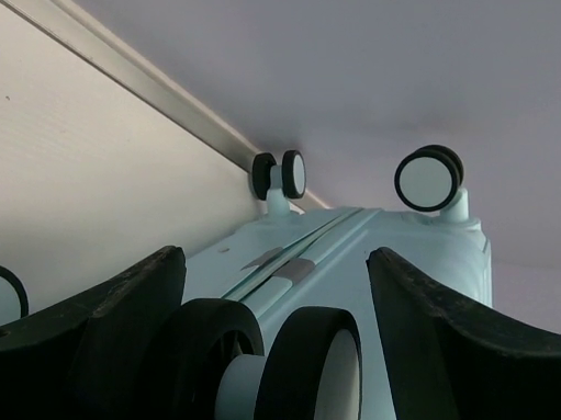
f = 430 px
Of the two, pixel [296, 125] and the wheel near [307, 384], the one nearest the camera is the wheel near [307, 384].
Of the two, pixel [325, 3] and pixel [446, 253], the one nearest the camera is pixel [325, 3].
Of the two, pixel [244, 36] and pixel [365, 215], the one nearest the camera is pixel [244, 36].
Of the two, pixel [17, 155] and pixel [195, 351], the one nearest the camera is pixel [195, 351].
